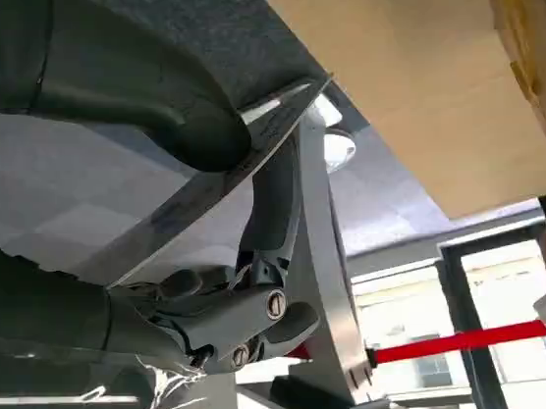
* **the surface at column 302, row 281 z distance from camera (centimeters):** 118.5
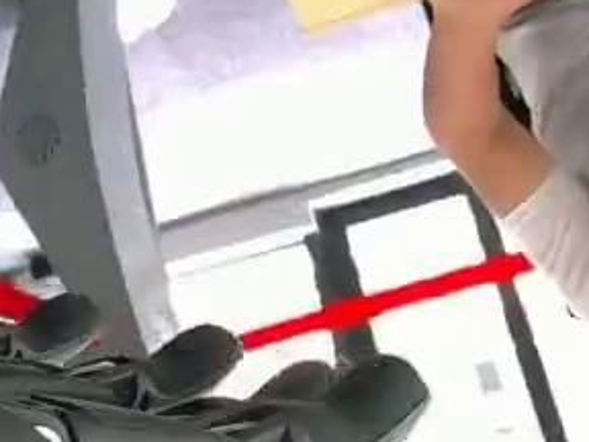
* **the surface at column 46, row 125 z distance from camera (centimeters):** 145.1
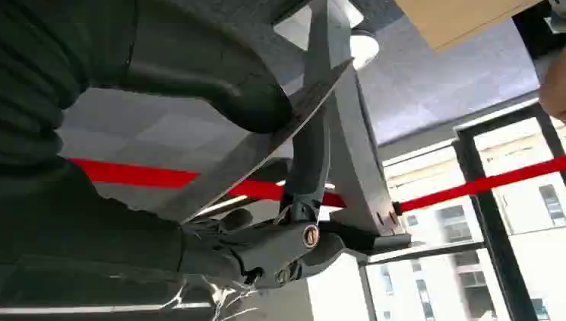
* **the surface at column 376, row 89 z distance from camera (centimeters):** 213.3
